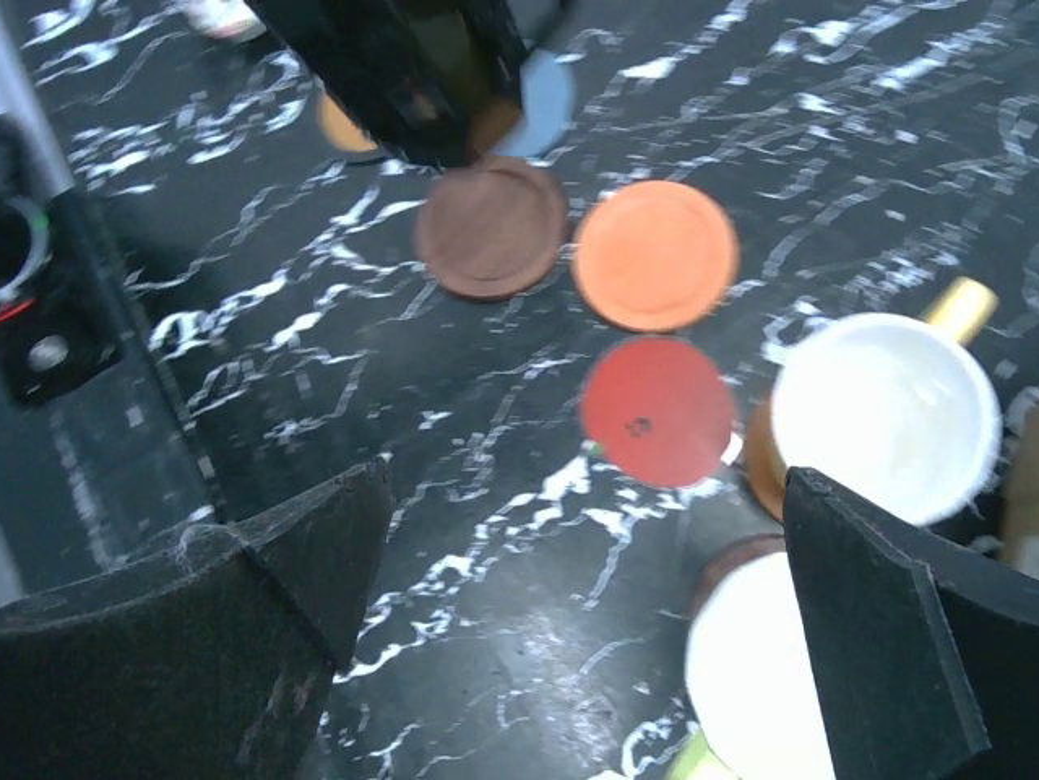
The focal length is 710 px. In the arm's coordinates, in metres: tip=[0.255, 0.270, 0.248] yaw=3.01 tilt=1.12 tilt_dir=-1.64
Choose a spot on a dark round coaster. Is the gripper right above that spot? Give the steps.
Dark round coaster: at (494, 212)
Spot straight below the gripper: (648, 537)
Error right in the picture ≈ -0.086 m
Error up in the picture ≈ 0.186 m
Picture right, in the arm's axes = (cos(yaw), sin(yaw)) = (cos(3.01), sin(3.01)) = (-0.991, 0.131)
Picture up, in the arm's axes = (-sin(yaw), cos(yaw)) = (-0.131, -0.991)
Move = error right * picture right + error up * picture up = -0.086 * (-0.991, 0.131) + 0.186 * (-0.131, -0.991) = (0.061, -0.196) m
New position = tip + move = (0.255, 0.270) + (0.061, -0.196) = (0.316, 0.074) m
Distance to move = sqrt(0.061^2 + (-0.196)^2) = 0.205 m
Lined up (within 0.02 m)? 0.205 >= 0.02, so no
